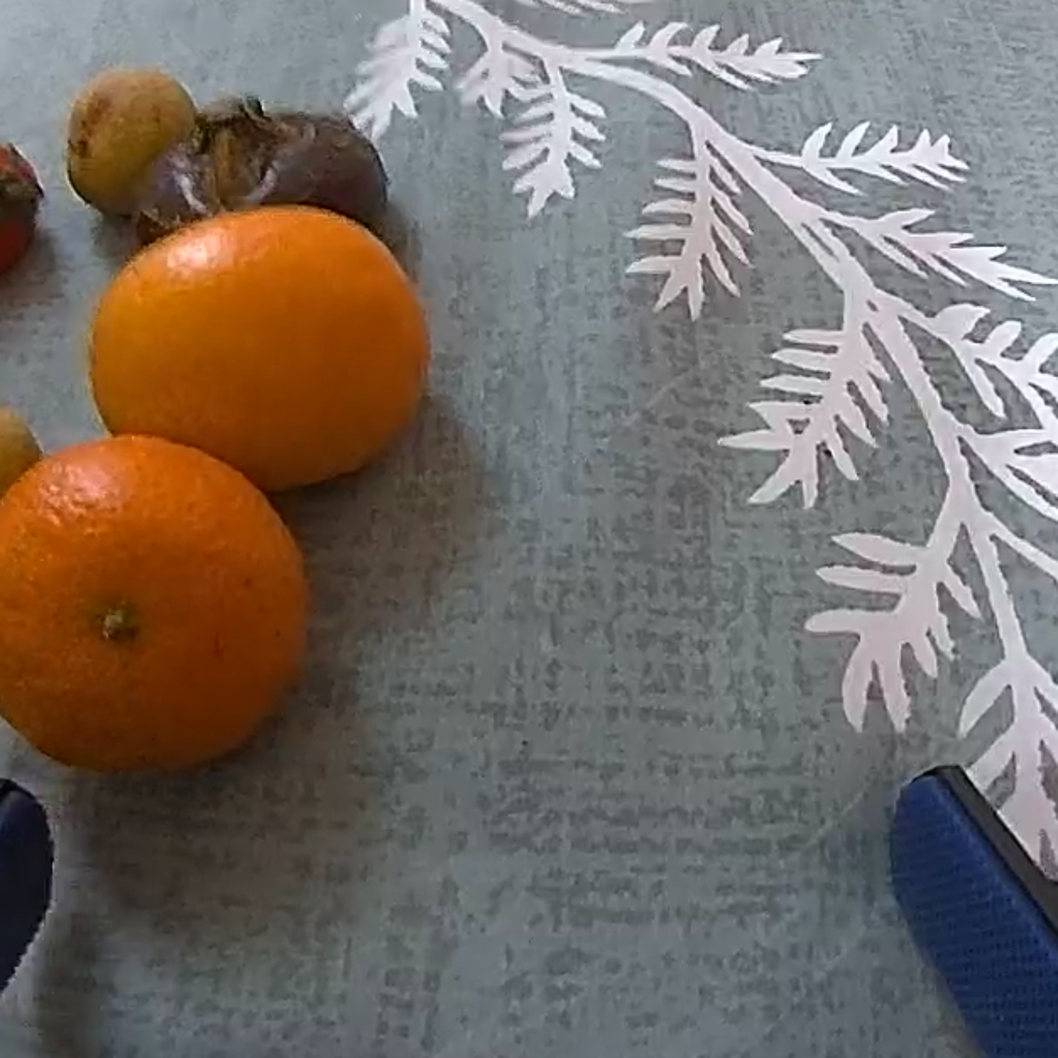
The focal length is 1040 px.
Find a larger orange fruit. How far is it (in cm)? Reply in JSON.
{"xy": [134, 595], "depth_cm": 10.1}
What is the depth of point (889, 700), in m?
0.117
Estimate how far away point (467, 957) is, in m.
0.104
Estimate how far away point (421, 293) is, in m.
0.162
